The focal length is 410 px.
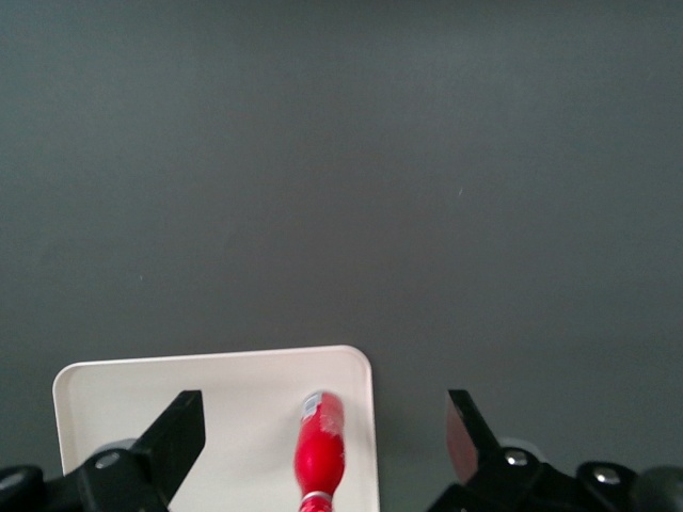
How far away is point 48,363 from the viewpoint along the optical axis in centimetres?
48.8

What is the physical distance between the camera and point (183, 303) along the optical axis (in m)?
0.486

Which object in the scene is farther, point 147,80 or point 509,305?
point 509,305

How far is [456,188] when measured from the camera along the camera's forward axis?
1.582 ft

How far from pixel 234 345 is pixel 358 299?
15.9 centimetres

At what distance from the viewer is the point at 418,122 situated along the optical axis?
0.472m

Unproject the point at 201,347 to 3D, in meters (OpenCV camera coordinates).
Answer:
(-0.175, 0.109, 0.494)

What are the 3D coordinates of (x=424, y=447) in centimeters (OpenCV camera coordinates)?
(9.9, 24.3, 52.1)

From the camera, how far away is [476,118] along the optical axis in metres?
0.474

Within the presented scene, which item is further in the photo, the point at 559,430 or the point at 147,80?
the point at 559,430

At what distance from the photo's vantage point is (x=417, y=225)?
1.593 ft

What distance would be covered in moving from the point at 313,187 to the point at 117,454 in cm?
39.4

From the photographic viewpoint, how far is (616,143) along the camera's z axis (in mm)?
484

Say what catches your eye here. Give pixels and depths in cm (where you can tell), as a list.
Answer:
- tray (161, 401)
- bottle (320, 460): 36.9 cm

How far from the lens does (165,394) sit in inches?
19.63

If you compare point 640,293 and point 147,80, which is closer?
point 147,80

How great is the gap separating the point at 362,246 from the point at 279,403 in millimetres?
219

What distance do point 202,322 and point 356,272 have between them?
194 millimetres
